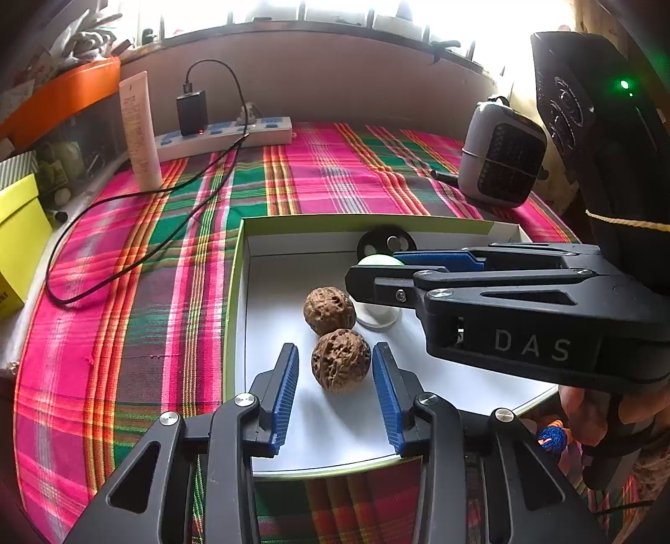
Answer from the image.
> Need to know the nearer one: the spot at <438, 200> or the spot at <390, 417>.
the spot at <390, 417>
> Please report the distance between the lens and the spot at <441, 334>.
6.3 cm
> Find the distance between the spot at <219, 82> and the spot at <460, 395>.
57.6 cm
> So how much further back is the spot at <219, 82> than the spot at <460, 395>, then?
21.1 cm
> Looking at this photo, what's the depth of the spot at <238, 102>?
38.3 cm
> Where along the depth axis is the spot at <331, 274>, counting from the camera?
17.7 cm
> Measure the spot at <441, 334> to the spot at <438, 200>, straight line.
24.9 cm
